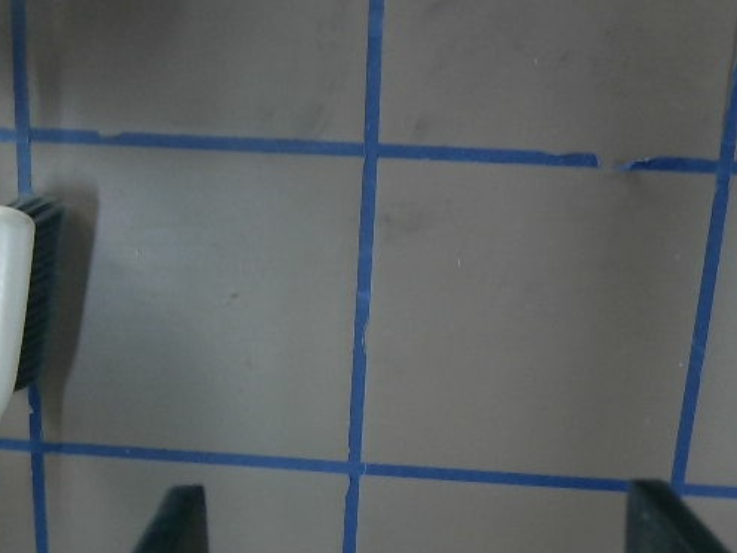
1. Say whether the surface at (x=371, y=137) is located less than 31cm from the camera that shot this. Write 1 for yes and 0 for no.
0
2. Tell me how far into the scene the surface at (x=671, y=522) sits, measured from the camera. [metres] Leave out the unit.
0.13
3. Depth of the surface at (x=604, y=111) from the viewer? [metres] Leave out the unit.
0.45
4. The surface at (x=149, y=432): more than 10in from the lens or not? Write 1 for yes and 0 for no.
1
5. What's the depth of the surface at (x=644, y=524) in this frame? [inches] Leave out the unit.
5
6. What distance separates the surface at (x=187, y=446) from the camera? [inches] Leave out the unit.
21
